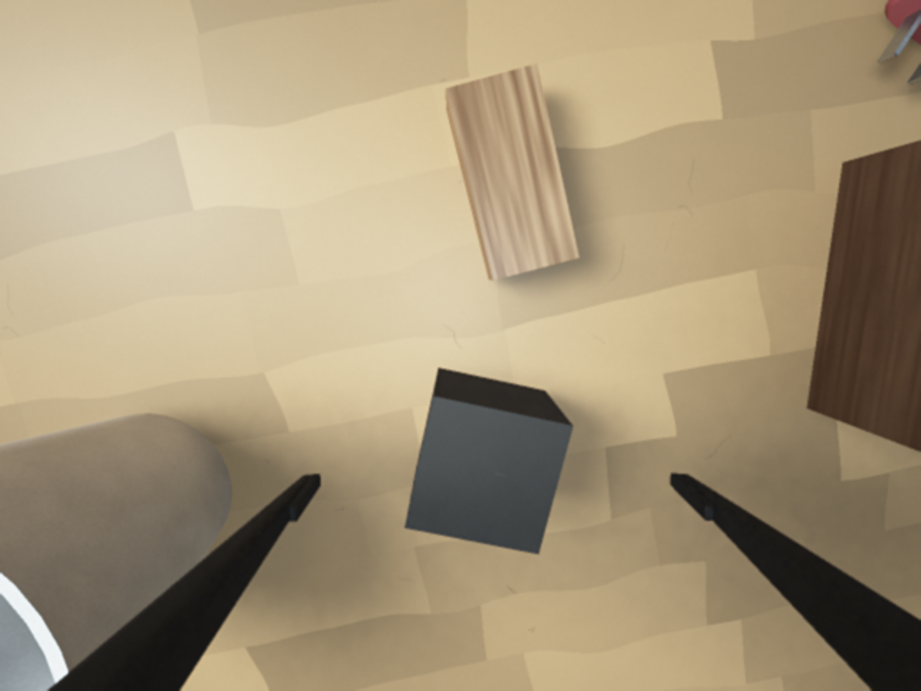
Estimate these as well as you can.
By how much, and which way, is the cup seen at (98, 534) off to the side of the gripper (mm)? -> Roughly 94 millimeters left.
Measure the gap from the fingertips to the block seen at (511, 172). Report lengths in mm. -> 95 millimeters from the fingertips.
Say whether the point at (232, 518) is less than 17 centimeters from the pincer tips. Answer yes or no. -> yes
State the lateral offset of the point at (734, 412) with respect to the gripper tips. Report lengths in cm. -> Probably 9.4 centimeters right.
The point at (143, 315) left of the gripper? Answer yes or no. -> yes
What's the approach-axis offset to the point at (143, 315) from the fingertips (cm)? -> Around 3.6 centimeters forward.
